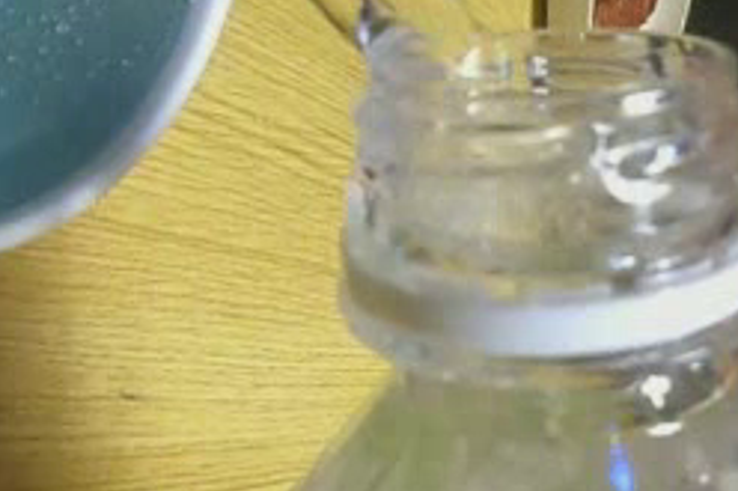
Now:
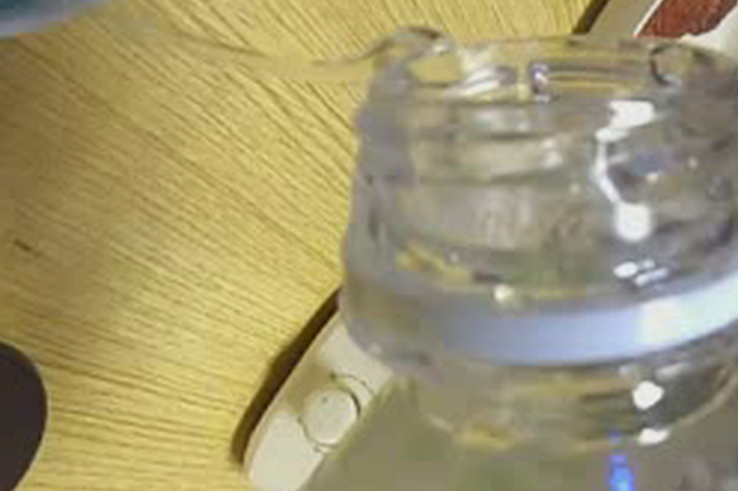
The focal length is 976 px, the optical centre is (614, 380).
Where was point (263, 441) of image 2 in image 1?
hidden
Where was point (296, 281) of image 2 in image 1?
hidden
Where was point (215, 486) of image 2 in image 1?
out of view
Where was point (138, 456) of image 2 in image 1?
out of view
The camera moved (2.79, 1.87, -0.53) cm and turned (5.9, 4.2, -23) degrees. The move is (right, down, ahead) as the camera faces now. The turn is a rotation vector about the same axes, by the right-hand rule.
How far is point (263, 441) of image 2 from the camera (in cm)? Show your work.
Same point in image 1: hidden, so can't triangulate
Depth: about 40.2 cm
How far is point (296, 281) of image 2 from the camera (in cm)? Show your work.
Same point in image 1: hidden, so can't triangulate
Depth: about 42.3 cm
